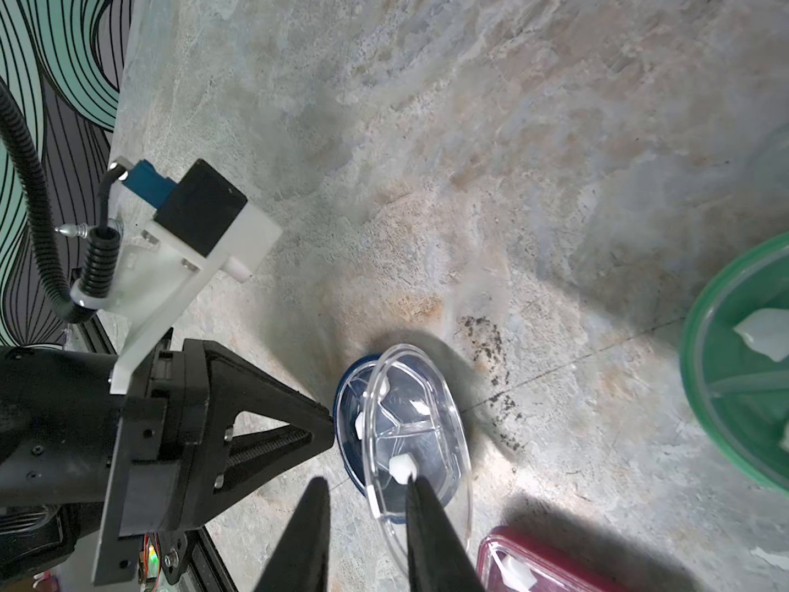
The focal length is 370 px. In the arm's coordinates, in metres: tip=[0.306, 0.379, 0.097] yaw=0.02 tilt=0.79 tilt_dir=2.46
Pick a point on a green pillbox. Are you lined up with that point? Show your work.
Green pillbox: at (697, 359)
Where the gripper would land if lowered vertically: (483, 409)
Gap right in the image ≈ 0.071 m
Gap up in the image ≈ 0.032 m
Image right, in the arm's axes = (cos(yaw), sin(yaw)) = (cos(0.02), sin(0.02)) = (1.000, 0.020)
Image up, in the arm's axes = (-sin(yaw), cos(yaw)) = (-0.020, 1.000)
Move = gap right · image right + gap up · image up = 0.071 · (1.000, 0.020) + 0.032 · (-0.020, 1.000) = (0.070, 0.033) m
Target = tip + move = (0.306, 0.379) + (0.070, 0.033) = (0.376, 0.412) m
Length of the move = √(0.070² + 0.033²) = 0.077 m
Lined up (within 0.02 m)? 0.077 ≥ 0.02, so no
